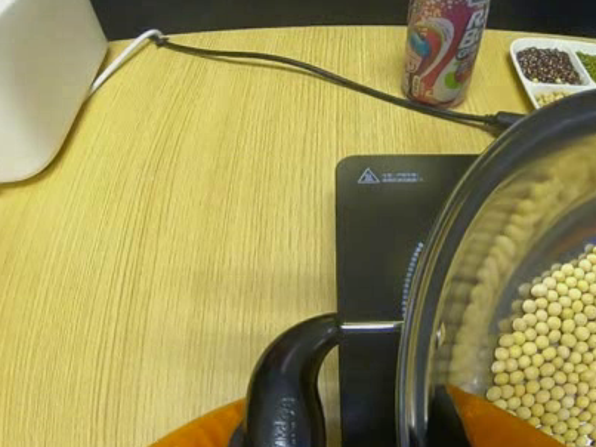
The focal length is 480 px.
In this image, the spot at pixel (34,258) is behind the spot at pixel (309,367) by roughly 21.0 cm.
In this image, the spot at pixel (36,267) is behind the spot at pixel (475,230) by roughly 18.5 cm.
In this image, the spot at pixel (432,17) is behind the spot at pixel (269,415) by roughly 19.3 cm.
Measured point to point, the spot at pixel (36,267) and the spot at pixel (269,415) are 29.2 cm apart.
